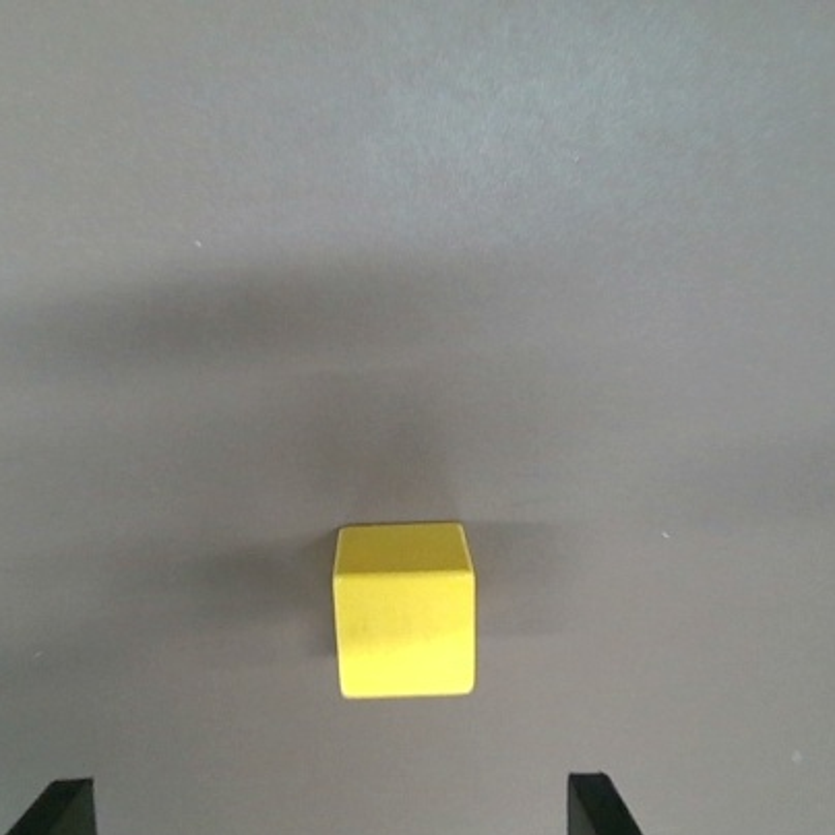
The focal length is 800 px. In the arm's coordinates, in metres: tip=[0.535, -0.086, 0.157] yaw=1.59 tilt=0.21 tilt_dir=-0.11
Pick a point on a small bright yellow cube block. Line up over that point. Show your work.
Small bright yellow cube block: pixel (406, 614)
Where the gripper would land: (362, 537)
Error right in the picture ~ 0.017 m
Error up in the picture ~ -0.019 m
Picture right, in the arm's axes = (cos(yaw), sin(yaw)) = (cos(1.59), sin(1.59)) = (-0.019, 1.000)
Picture up, in the arm's axes = (-sin(yaw), cos(yaw)) = (-1.000, -0.019)
Move = error right * picture right + error up * picture up = 0.017 * (-0.019, 1.000) + (-0.019) * (-1.000, -0.019) = (0.019, 0.017) m
Goal = tip + move = (0.535, -0.086) + (0.019, 0.017) = (0.554, -0.069) m
Distance to move = sqrt(0.019**2 + 0.017**2) = 0.025 m
Lined up to begin with (within 0.02 m)? 0.025 >= 0.02, so no
